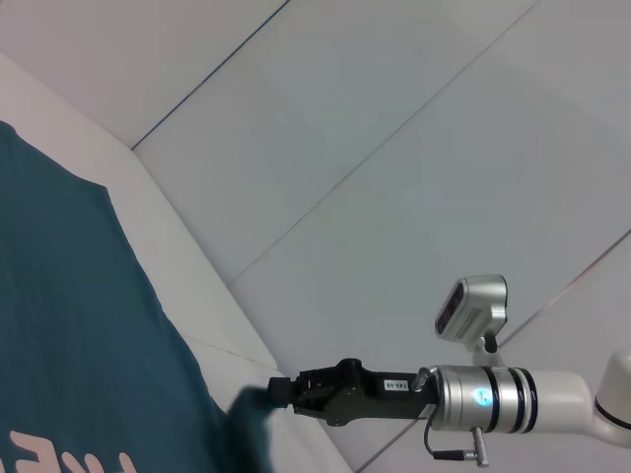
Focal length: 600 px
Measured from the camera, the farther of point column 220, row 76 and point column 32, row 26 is point column 220, row 76.
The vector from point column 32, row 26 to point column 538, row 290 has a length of 85.9 cm.
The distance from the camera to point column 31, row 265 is 51.1 cm.
